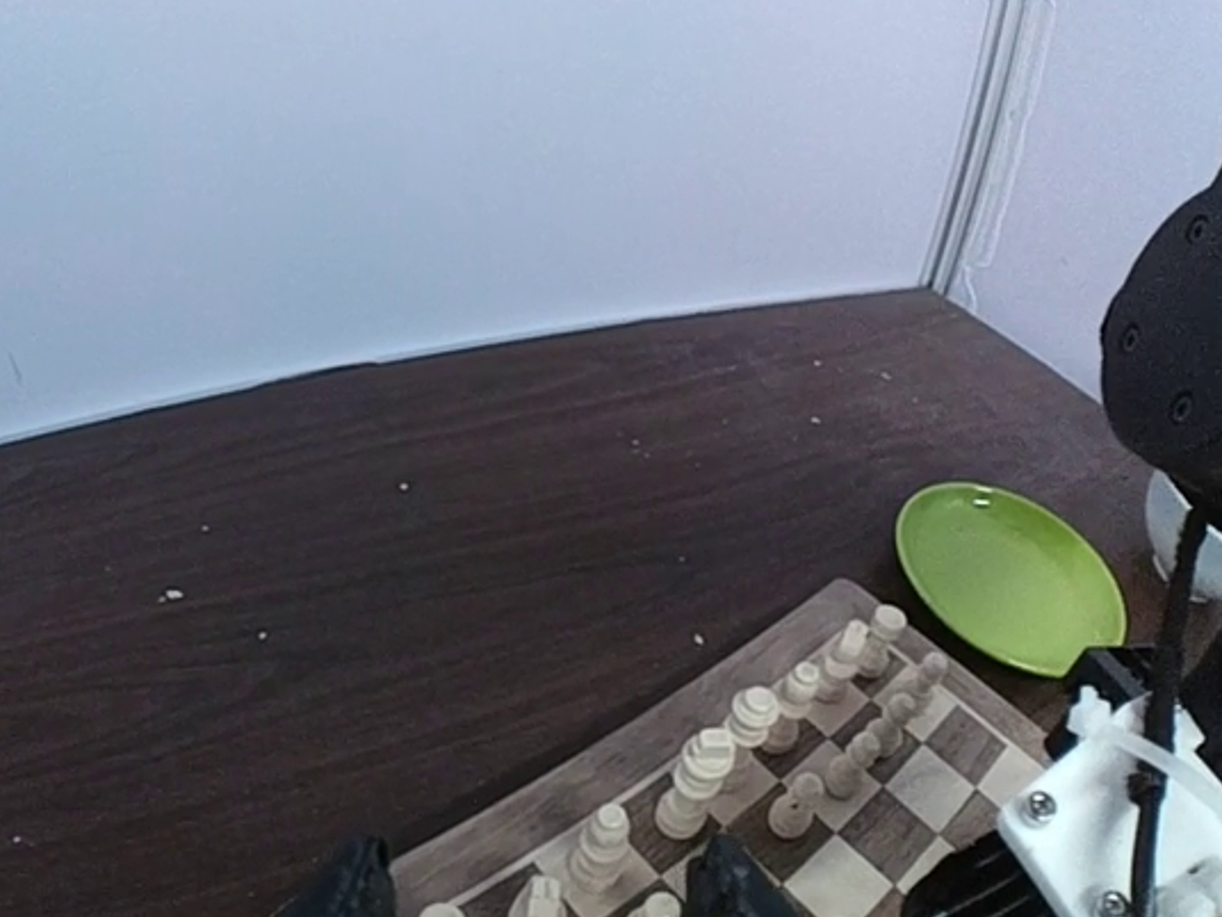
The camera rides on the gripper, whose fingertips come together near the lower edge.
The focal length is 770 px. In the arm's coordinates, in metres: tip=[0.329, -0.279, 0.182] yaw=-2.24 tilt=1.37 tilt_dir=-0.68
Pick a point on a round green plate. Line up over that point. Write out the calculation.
Round green plate: pixel (992, 560)
Where the gripper would land: below the picture
Gap right in the picture: about 0.273 m
Gap up in the picture: about 0.245 m
Picture right, in the arm's axes = (cos(yaw), sin(yaw)) = (cos(-2.24), sin(-2.24)) = (-0.620, -0.784)
Picture up, in the arm's axes = (-sin(yaw), cos(yaw)) = (0.784, -0.620)
Move = gap right * picture right + gap up * picture up = 0.273 * (-0.620, -0.784) + 0.245 * (0.784, -0.620) = (0.023, -0.366) m
New position = tip + move = (0.329, -0.279) + (0.023, -0.366) = (0.352, -0.645) m
Distance to move = sqrt(0.023^2 + (-0.366)^2) = 0.367 m
Lined up already (within 0.02 m)? 0.367 >= 0.02, so no
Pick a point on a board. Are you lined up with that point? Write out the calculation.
Board: pixel (972, 753)
Where the gripper would land: below the picture
Gap right in the picture: about 0.189 m
Gap up in the picture: about 0.107 m
Picture right, in the arm's axes = (cos(yaw), sin(yaw)) = (cos(-2.24), sin(-2.24)) = (-0.620, -0.784)
Picture up, in the arm's axes = (-sin(yaw), cos(yaw)) = (0.784, -0.620)
Move = gap right * picture right + gap up * picture up = 0.189 * (-0.620, -0.784) + 0.107 * (0.784, -0.620) = (-0.033, -0.215) m
New position = tip + move = (0.329, -0.279) + (-0.033, -0.215) = (0.296, -0.494) m
Distance to move = sqrt((-0.033)^2 + (-0.215)^2) = 0.218 m
Lined up (within 0.02 m)? 0.218 >= 0.02, so no
